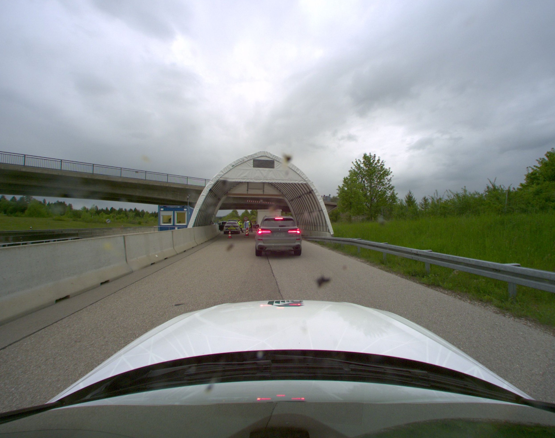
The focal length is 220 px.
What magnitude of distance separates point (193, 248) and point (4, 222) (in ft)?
240

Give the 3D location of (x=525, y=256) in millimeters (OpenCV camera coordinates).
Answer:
(6416, 964, 5466)

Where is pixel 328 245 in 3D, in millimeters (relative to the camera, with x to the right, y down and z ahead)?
(3009, 1552, 12675)

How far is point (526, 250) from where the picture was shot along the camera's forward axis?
18.4 feet

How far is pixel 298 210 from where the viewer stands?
2515cm

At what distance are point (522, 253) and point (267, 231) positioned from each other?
7639mm

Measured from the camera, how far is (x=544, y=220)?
20.5 feet

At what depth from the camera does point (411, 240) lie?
370 inches

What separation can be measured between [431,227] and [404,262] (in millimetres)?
3588

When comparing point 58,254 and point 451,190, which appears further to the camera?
point 451,190

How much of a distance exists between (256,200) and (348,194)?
17.6m

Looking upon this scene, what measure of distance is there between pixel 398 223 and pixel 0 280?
45.2 feet

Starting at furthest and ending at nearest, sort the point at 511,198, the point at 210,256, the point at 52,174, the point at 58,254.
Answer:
the point at 52,174 > the point at 511,198 > the point at 210,256 > the point at 58,254

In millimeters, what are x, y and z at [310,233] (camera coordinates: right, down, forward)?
(2693, 1146, 17705)

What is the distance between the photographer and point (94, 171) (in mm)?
24829

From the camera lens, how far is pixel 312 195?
60.4 ft

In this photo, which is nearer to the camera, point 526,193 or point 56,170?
point 526,193

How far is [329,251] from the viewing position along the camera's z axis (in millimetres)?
10464

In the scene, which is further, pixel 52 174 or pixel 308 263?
pixel 52 174

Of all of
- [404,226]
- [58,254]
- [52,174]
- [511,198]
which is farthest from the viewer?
[52,174]

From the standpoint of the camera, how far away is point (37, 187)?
1074 inches

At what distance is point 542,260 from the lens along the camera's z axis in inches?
204

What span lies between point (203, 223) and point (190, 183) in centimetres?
1292
